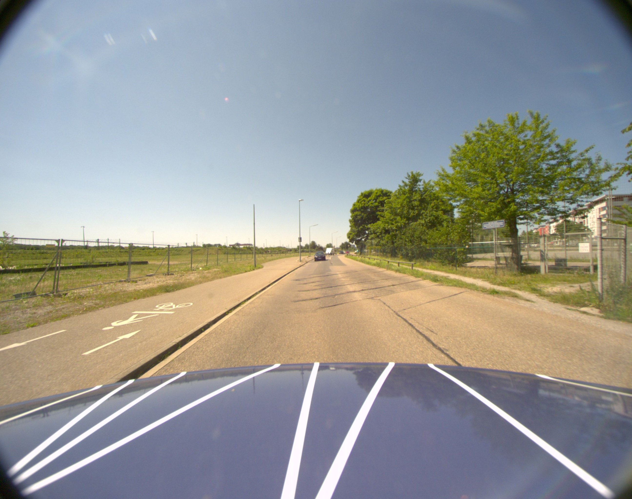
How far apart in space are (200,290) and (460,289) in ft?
33.5

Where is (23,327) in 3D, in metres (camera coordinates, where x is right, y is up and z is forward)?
(-6.30, -1.62, 4.75)

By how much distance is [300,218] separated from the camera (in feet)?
102

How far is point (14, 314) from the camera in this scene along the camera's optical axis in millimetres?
5976

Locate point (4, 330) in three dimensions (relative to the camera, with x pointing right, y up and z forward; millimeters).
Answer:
(-6503, -1631, 4607)

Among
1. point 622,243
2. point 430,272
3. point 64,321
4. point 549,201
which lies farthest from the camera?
point 430,272

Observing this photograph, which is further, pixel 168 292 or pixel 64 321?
pixel 168 292

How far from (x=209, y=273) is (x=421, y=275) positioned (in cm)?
1449

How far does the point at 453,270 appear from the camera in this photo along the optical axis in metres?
13.7

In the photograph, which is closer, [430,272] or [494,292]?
[494,292]

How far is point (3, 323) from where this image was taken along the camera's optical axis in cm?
516

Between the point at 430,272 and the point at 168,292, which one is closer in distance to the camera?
the point at 168,292

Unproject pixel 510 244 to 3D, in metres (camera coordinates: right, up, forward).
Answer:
(11.73, 0.48, 13.47)

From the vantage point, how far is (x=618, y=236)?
19.0ft

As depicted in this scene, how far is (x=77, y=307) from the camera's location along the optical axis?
247 inches

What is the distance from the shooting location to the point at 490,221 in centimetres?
1227

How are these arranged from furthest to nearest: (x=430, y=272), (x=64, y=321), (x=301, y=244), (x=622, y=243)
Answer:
1. (x=301, y=244)
2. (x=430, y=272)
3. (x=622, y=243)
4. (x=64, y=321)

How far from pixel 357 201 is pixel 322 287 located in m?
41.0

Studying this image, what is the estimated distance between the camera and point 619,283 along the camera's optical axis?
5726mm

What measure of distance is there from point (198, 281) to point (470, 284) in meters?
13.5

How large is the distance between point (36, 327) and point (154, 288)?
5246mm

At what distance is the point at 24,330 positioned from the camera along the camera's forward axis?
4575mm

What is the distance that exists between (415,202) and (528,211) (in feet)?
56.0
